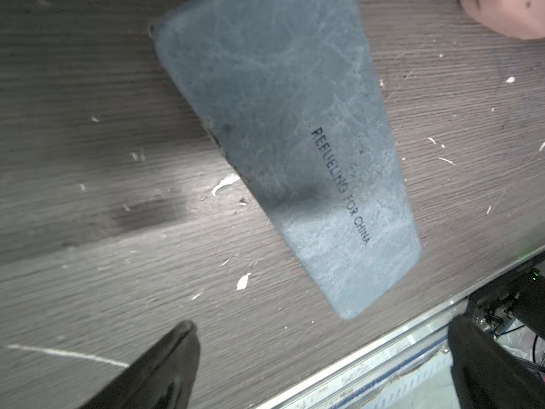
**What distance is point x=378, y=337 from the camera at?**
About 0.247 meters.

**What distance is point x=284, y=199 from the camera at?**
About 0.101 meters.

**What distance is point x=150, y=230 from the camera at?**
About 0.132 meters.

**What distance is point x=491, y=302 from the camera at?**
About 0.282 meters.

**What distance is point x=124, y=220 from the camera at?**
About 0.127 meters.

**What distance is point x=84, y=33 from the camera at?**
About 0.096 meters.

